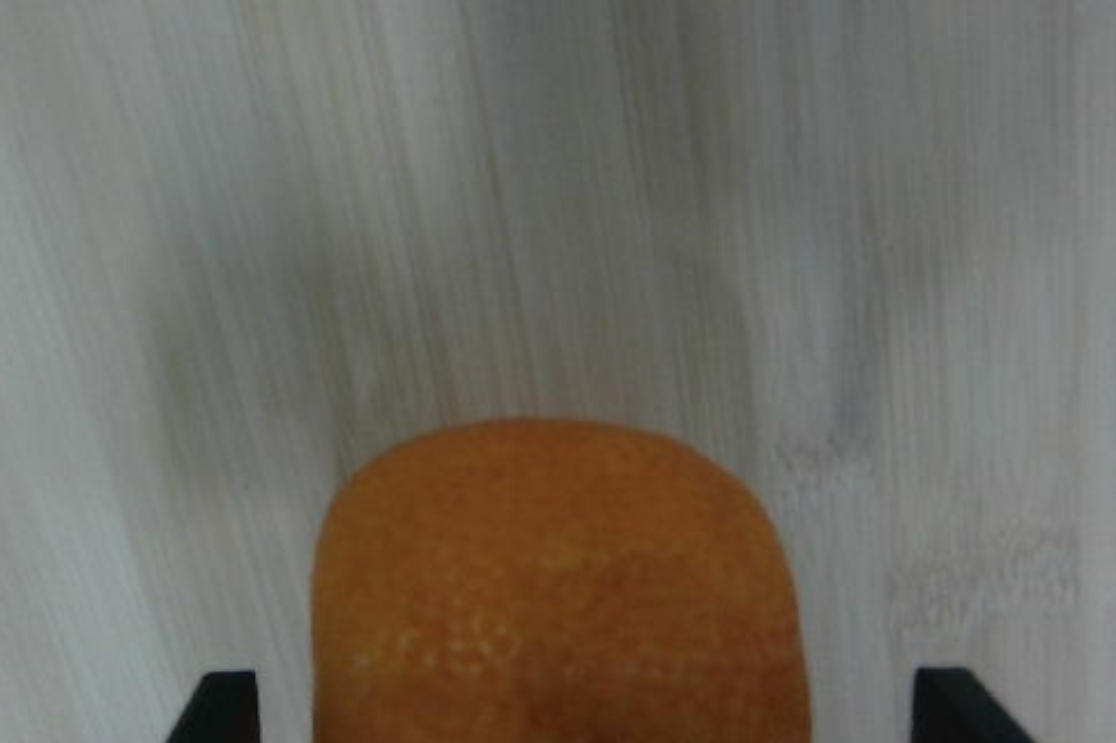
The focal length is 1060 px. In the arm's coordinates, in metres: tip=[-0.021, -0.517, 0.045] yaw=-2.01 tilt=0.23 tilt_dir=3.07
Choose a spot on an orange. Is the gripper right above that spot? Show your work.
Orange: at (562, 665)
Going straight down, the gripper lands at: (552, 595)
Gap right in the picture ≈ -0.007 m
Gap up in the picture ≈ 0.026 m (measured in the arm's xy plane; from this camera angle, the point appears below the landing spot)
Picture right, in the arm's axes = (cos(yaw), sin(yaw)) = (cos(-2.01), sin(-2.01)) = (-0.425, -0.905)
Picture up, in the arm's axes = (-sin(yaw), cos(yaw)) = (0.905, -0.425)
Move = gap right · picture right + gap up · picture up = -0.007 · (-0.425, -0.905) + 0.026 · (0.905, -0.425) = (0.027, -0.005) m
Goal = tip + move = (-0.021, -0.517) + (0.027, -0.005) = (0.006, -0.522) m
Length of the move = √(0.027² + (-0.005)²) = 0.027 m
Lined up (within 0.02 m)? 0.027 ≥ 0.02, so no
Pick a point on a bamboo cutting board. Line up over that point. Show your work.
Bamboo cutting board: at (705, 102)
Going straight down, the gripper lands at: (552, 595)
Gap right in the picture ≈ 0.023 m
Gap up in the picture ≈ 0.085 m
Picture right, in the arm's axes = (cos(yaw), sin(yaw)) = (cos(-2.01), sin(-2.01)) = (-0.425, -0.905)
Picture up, in the arm's axes = (-sin(yaw), cos(yaw)) = (0.905, -0.425)
Move = gap right · picture right + gap up · picture up = 0.023 · (-0.425, -0.905) + 0.085 · (0.905, -0.425) = (0.067, -0.057) m
Goal = tip + move = (-0.021, -0.517) + (0.067, -0.057) = (0.046, -0.574) m
Length of the move = √(0.067² + (-0.057)²) = 0.088 m
Lined up already (within 0.02 m)? 0.088 ≥ 0.02, so no
